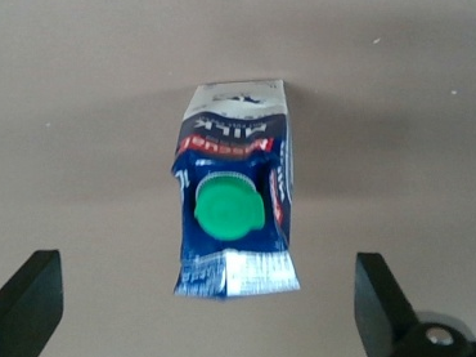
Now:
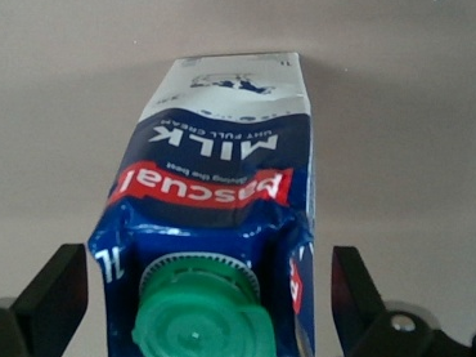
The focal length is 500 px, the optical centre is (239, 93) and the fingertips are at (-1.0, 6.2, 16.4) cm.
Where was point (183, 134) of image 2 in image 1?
[212, 124]
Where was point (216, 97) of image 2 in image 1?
[229, 106]
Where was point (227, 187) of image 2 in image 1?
[238, 147]
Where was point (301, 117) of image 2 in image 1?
[280, 116]
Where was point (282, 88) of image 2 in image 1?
[270, 100]
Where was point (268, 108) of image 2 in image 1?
[261, 112]
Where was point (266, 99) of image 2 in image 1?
[260, 107]
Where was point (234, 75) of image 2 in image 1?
[240, 93]
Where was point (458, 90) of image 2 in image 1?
[393, 105]
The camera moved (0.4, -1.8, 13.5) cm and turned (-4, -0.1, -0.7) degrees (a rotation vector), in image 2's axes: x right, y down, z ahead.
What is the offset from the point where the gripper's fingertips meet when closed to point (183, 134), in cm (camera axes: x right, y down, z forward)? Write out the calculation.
Match in image 1: (212, 124)
Lens distortion: small
Corrected for the turn = (212, 124) rotated by (4, 0.1, 0.7) degrees = (213, 89)
Shift in y = 89 - 134 = -45 px
Pixels from centre = 89 - 93 = -4 px
Depth = (focal length · move down - pixels from centre · move ahead) / shift = (500 · (-1.8) - (-4) · 13.5) / (-45) = (-900 - (-54)) / (-45) = -846 / (-45) = 18.8 cm
Right of the camera = (x - centre x) · depth / focal length = (183 - 239) · 18.8 / 500 = -2.1 cm
Down from the camera = (y - centre y) · depth / focal length = (134 - 93) · 18.8 / 500 = 1.5 cm
Offset = (right, down, depth) - fingertips = (-2.1, 1.5, 18.8) - (-1.0, 6.2, 16.4) = (-1.1, -4.7, 2.4) cm
Between the fingers? no
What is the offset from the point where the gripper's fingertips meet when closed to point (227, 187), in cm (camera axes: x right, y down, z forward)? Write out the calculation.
Match in image 1: (238, 147)
Lens distortion: small
Corrected for the turn = (238, 147) rotated by (4, 0.1, 0.7) degrees = (238, 112)
Shift in y = 112 - 187 = -75 px
Pixels from centre = 112 - 93 = 19 px
Depth = (focal length · move down - pixels from centre · move ahead) / shift = (500 · (-1.8) - 19 · 13.5) / (-75) = (-900 - 256.5) / (-75) = -1156.5 / (-75) = 15.4 cm
Right of the camera = (x - centre x) · depth / focal length = (227 - 239) · 15.4 / 500 = -0.4 cm
Down from the camera = (y - centre y) · depth / focal length = (187 - 93) · 15.4 / 500 = 2.9 cm
Offset = (right, down, depth) - fingertips = (-0.4, 2.9, 15.4) - (-1.0, 6.2, 16.4) = (0.6, -3.3, -1.0) cm
Between the fingers? no
